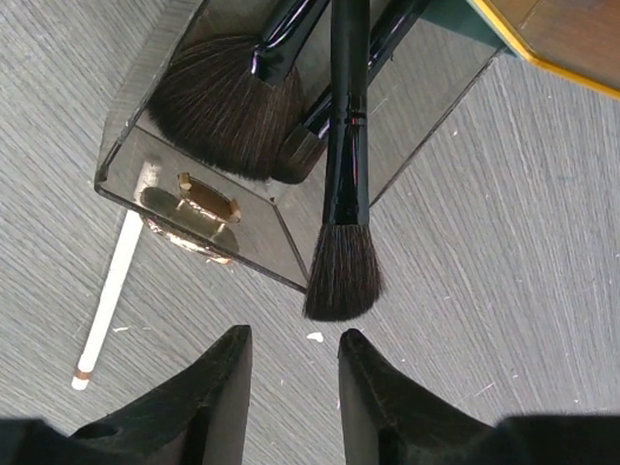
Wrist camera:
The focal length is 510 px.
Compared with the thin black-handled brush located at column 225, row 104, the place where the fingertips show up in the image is lower.
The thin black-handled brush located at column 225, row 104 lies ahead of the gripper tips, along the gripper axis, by 8.1 centimeters.
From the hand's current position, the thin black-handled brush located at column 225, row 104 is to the left.
